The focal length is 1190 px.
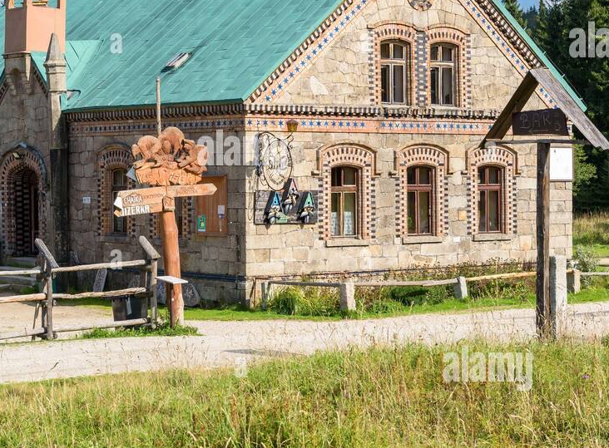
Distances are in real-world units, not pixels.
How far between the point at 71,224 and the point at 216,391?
16.9 m

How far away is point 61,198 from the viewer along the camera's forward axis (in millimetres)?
27951

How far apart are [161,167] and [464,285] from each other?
7.57m

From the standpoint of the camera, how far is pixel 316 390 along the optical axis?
11.9 metres

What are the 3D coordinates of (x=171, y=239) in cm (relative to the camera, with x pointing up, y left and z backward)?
(-26, 219, -1961)

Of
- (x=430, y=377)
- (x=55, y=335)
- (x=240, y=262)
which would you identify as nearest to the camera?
(x=430, y=377)

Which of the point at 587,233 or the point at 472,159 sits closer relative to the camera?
the point at 472,159

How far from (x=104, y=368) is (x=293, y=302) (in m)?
8.67

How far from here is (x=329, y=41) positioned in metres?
24.9

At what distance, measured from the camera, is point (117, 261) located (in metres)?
27.0

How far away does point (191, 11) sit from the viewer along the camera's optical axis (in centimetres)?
2962

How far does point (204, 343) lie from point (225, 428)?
23.1 feet

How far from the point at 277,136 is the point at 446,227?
4809mm

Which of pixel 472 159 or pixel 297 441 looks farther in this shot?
pixel 472 159

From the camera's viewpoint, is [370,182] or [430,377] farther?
[370,182]

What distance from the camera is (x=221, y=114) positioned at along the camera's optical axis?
24267 mm

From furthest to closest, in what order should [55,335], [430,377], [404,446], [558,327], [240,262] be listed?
[240,262], [55,335], [558,327], [430,377], [404,446]

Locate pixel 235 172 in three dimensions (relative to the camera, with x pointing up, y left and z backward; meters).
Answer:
(1.04, 1.41, -24.13)

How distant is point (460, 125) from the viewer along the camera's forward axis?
27044 millimetres

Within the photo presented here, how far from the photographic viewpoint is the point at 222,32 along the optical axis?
27.3 m

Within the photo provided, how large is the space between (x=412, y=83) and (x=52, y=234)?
910 centimetres

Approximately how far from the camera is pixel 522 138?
1567 centimetres

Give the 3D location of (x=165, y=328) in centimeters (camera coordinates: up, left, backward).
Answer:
(-165, 219, -1876)
